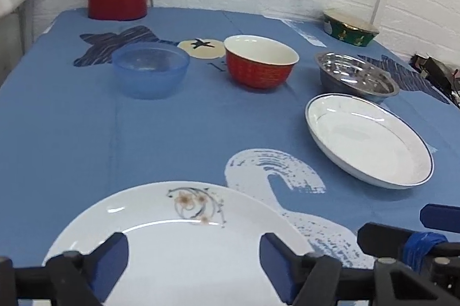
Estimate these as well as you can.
How wide is the blue plastic bowl at (161, 75) where the fingers would close on it? -> 8.8 cm
Okay, the white plate at (370, 143) versus the green bowl at (343, 27): which one's closer to the camera? -> the white plate
